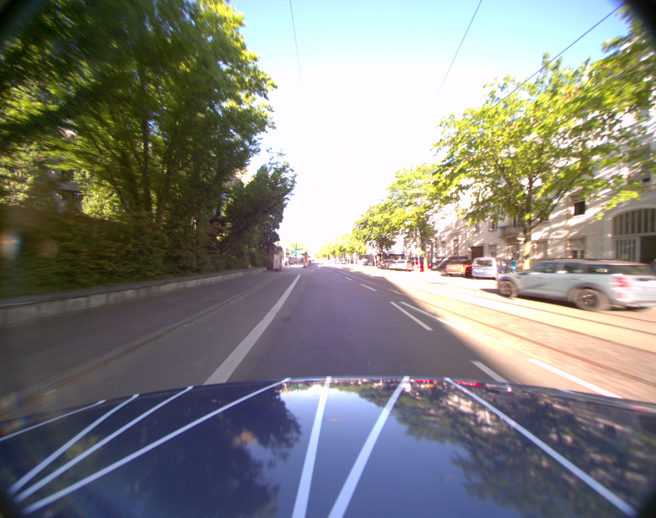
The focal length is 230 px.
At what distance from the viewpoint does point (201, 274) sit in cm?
1269

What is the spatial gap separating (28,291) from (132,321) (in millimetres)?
2226

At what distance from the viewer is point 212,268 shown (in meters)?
14.0

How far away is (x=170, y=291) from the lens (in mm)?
9263

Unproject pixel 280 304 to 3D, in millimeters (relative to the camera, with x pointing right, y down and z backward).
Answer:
(-1824, 1599, -8653)

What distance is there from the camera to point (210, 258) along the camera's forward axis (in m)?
13.1

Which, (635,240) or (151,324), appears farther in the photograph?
(635,240)

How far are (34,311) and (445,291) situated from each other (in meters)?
14.5

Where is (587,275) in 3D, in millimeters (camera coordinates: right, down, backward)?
(7898, 439, -7058)

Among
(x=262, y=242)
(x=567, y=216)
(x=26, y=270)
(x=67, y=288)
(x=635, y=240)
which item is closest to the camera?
(x=26, y=270)

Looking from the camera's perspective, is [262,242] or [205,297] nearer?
[205,297]

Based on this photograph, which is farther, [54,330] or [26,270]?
[26,270]

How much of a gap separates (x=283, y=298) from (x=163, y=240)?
5.07 metres

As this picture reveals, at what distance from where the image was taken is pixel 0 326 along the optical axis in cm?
447

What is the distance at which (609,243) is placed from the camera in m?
14.7

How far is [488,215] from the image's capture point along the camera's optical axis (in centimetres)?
2022

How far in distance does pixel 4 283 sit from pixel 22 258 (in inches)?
53.6

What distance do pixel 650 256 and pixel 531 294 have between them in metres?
15.0

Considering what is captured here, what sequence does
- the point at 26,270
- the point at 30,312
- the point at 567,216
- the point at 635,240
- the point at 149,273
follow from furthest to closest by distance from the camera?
the point at 567,216 > the point at 635,240 > the point at 149,273 > the point at 26,270 > the point at 30,312

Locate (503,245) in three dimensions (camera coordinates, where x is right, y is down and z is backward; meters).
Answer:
(17.17, -1.55, -22.71)

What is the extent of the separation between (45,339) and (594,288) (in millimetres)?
13453

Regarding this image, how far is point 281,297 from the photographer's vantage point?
33.5 ft

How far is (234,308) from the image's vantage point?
8005mm
